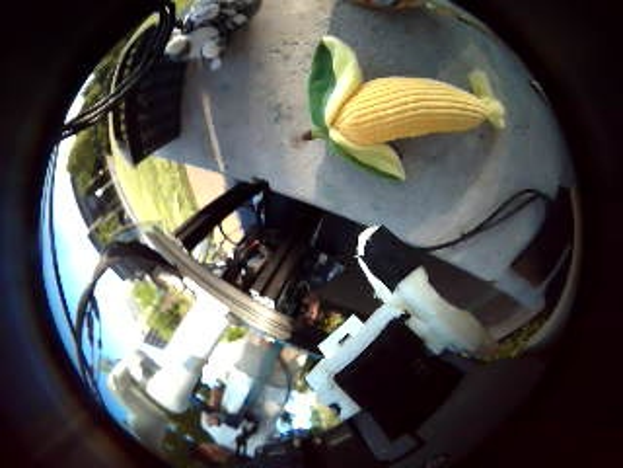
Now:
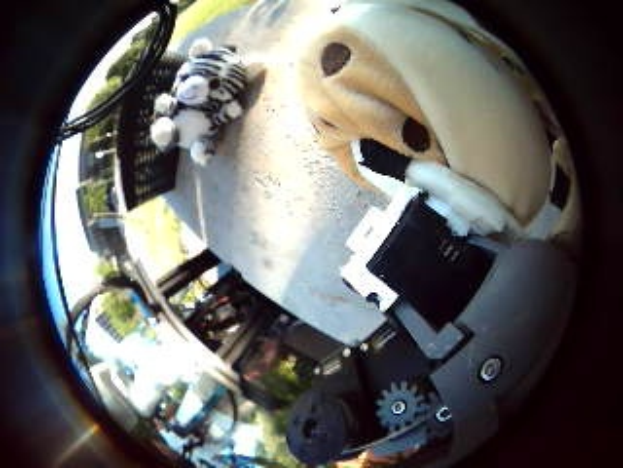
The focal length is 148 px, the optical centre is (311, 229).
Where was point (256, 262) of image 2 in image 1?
[283, 145]
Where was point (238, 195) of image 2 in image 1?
[252, 78]
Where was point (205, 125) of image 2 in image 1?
[214, 33]
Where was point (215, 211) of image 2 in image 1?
[227, 115]
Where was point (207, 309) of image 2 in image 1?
[237, 260]
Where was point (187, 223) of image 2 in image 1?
[200, 164]
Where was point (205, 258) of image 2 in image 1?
[228, 199]
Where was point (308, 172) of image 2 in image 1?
[321, 27]
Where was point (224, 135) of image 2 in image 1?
[231, 42]
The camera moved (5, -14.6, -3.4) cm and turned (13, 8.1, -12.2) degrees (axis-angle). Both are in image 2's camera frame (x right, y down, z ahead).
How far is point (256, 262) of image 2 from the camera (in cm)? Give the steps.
Match in image 1: (283, 145)
Lens distortion: too large to triangulate
Depth ≈ 26.2 cm
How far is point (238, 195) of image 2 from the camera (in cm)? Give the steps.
Match in image 1: (252, 78)
Lens distortion: too large to triangulate
Depth ≈ 21.2 cm
